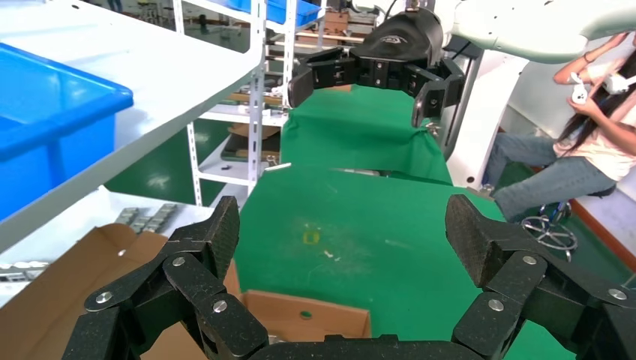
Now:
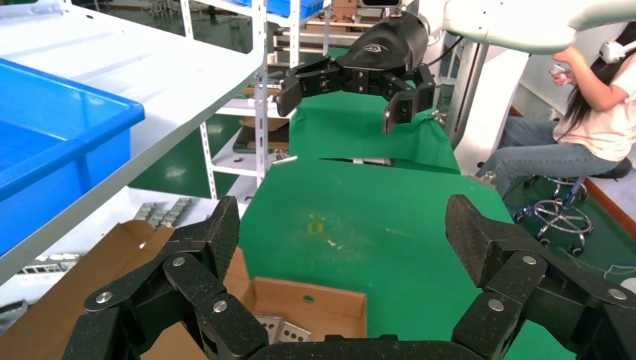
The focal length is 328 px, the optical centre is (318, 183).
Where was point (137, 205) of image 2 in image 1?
[117, 209]
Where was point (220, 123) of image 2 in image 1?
[206, 130]
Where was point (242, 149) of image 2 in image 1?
[231, 157]
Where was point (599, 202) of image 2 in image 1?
[583, 220]
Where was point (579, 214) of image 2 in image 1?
[565, 231]
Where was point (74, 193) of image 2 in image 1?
[43, 187]
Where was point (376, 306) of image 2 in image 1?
[377, 323]
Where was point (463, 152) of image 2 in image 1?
[453, 166]
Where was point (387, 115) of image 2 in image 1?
[418, 105]
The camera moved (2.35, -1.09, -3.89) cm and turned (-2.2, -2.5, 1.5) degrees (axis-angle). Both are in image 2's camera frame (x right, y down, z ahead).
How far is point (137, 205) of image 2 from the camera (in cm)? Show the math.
Same point in image 1: (117, 209)
Lens distortion: small
Corrected for the turn = (117, 209) rotated by (2.2, 2.5, -1.5) degrees = (137, 201)
Shift in y = 201 − 205 = -4 px, too small to triangulate
Depth by eye ≈ 87.1 cm
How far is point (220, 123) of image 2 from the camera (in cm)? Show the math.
Same point in image 1: (206, 130)
Lens distortion: small
Corrected for the turn = (206, 130) rotated by (2.2, 2.5, -1.5) degrees = (220, 121)
Shift in y = 121 − 123 = -2 px, too small to triangulate
Depth by eye ≈ 279.4 cm
